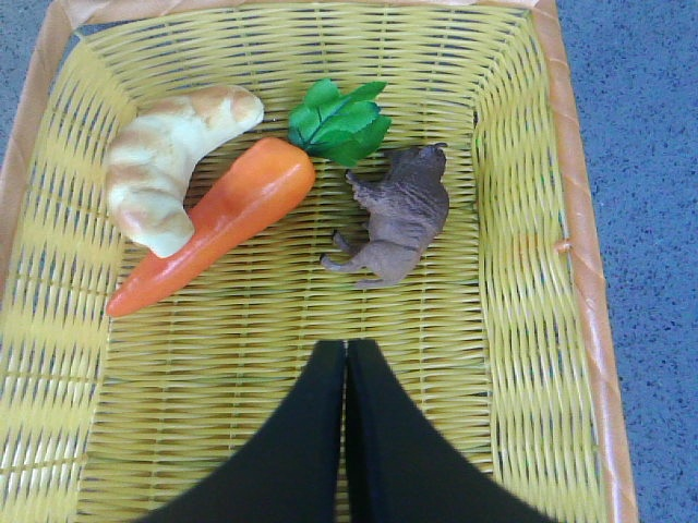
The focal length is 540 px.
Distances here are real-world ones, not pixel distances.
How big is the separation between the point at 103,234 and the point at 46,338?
0.066 meters

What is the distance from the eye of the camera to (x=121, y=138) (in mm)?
295

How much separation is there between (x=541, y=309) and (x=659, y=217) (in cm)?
11.9

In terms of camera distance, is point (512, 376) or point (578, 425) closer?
point (578, 425)

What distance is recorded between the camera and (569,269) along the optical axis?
10.11 inches

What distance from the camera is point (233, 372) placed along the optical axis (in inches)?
11.88

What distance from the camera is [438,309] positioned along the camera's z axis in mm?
306

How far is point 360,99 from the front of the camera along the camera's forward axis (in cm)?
30.3

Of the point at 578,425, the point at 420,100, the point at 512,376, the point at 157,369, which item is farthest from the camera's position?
the point at 420,100

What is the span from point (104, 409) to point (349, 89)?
0.235m

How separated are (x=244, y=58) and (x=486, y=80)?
0.481ft

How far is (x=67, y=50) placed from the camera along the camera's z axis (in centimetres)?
30.3

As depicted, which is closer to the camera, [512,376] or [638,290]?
[512,376]

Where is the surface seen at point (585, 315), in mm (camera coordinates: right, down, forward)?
(109, 30, 247)

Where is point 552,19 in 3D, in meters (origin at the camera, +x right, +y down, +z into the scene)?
(0.113, -0.126, 0.297)

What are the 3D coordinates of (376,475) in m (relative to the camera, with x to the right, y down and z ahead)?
(0.004, 0.027, 0.065)

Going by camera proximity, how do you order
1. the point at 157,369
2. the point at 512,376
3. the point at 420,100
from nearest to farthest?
the point at 512,376
the point at 157,369
the point at 420,100

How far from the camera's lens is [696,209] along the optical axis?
32.9cm

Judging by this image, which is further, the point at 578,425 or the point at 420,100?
the point at 420,100

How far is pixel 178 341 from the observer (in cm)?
30.7

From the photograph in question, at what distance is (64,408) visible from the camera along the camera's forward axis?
27.8cm

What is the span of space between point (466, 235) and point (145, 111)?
0.653 feet
